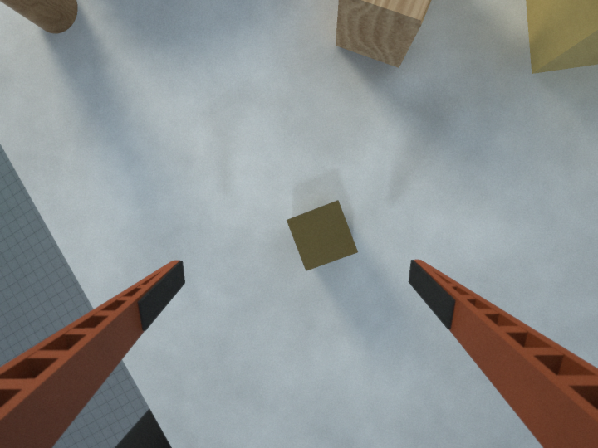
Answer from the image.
Question: distance from camera to the cube at (322, 236)? I need it in inches.
Answer: 6.2 inches

Question: Say the depth of pixel (22, 318). I need it in inches.
Answer: 49.2 inches

Question: please estimate depth for pixel (75, 222)
I need it in inches.
Answer: 8.1 inches

Question: Which object lies further away from the lens, pixel (56, 250) or pixel (291, 221)?
Answer: Pixel (56, 250)

Question: i need the depth for pixel (351, 338)
I need it in inches.
Answer: 7.5 inches

Question: Give me the direct distance from the cube at (322, 236) to pixel (22, 318). I need it in inches.
Answer: 67.9 inches

Question: What is the depth value of pixel (259, 435)? I need it in inches.
Answer: 7.9 inches

